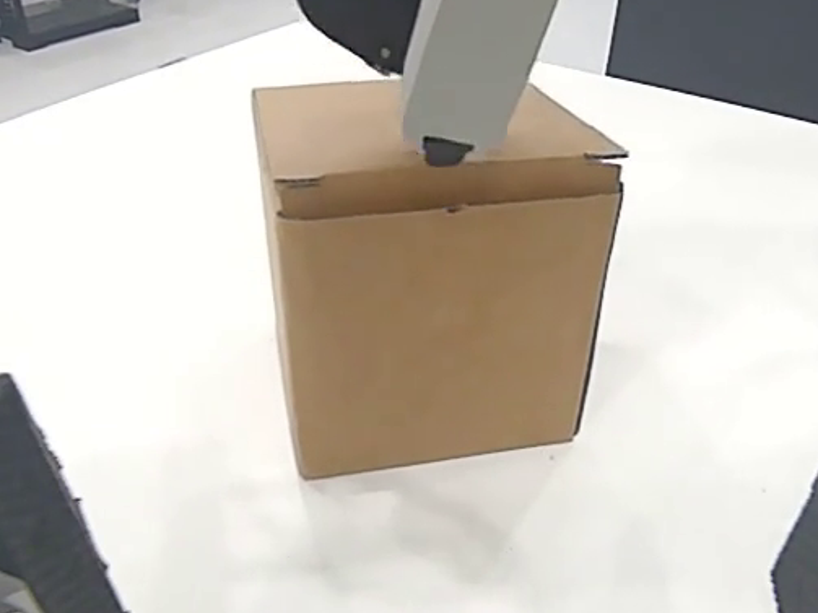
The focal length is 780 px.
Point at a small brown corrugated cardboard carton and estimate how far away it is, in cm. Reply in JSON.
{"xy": [436, 303], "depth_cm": 19.1}
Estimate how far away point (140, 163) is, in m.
0.381
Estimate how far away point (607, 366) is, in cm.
26.4
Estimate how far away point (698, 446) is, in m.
0.235
